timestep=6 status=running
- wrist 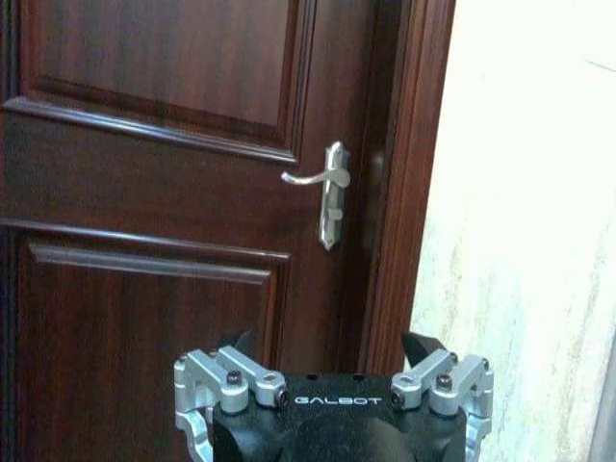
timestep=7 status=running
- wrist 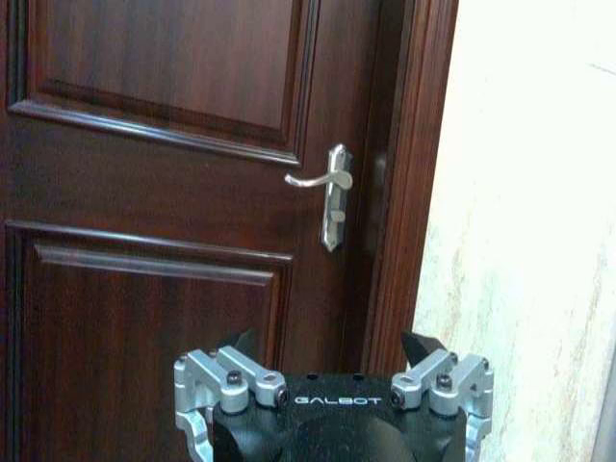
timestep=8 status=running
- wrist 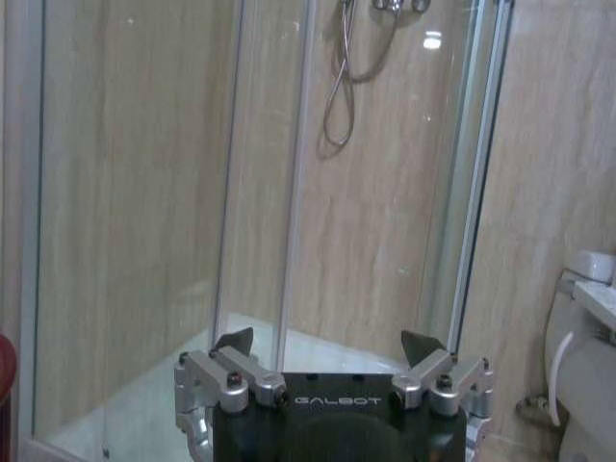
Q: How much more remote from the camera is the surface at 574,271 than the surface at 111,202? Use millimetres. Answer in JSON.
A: {"answer_mm": 384}
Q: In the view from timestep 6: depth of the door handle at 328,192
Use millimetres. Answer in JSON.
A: {"answer_mm": 567}
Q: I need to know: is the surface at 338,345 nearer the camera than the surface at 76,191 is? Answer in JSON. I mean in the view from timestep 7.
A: {"answer": false}
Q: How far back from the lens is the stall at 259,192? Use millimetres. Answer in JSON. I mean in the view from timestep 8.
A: {"answer_mm": 530}
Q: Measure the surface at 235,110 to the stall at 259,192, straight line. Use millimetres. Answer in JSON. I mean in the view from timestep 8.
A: {"answer_mm": 107}
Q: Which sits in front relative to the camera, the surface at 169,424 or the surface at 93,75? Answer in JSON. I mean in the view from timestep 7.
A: {"answer": "surface at 93,75"}
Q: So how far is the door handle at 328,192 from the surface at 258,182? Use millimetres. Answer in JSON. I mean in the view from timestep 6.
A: {"answer_mm": 123}
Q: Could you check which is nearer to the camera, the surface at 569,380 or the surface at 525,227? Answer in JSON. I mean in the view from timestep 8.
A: {"answer": "surface at 569,380"}
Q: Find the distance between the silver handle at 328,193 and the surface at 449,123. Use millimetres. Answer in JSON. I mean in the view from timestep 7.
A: {"answer_mm": 227}
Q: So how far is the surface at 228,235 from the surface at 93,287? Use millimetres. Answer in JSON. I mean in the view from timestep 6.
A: {"answer_mm": 225}
